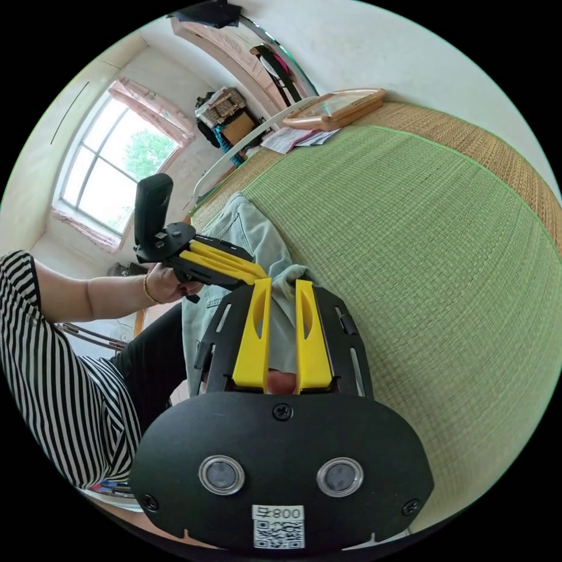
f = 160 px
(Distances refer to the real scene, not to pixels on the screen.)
dist the point at (x=341, y=287) to the point at (x=286, y=151) ... 0.672 m.
the point at (x=375, y=217) z-depth ... 0.277 m.
depth difference (the point at (x=234, y=141) farther than the point at (x=427, y=264)) ... 1.725 m.
the point at (x=348, y=265) range from camera ... 0.278 m.
camera distance difference the point at (x=286, y=151) vs the point at (x=341, y=287) ... 0.309 m.
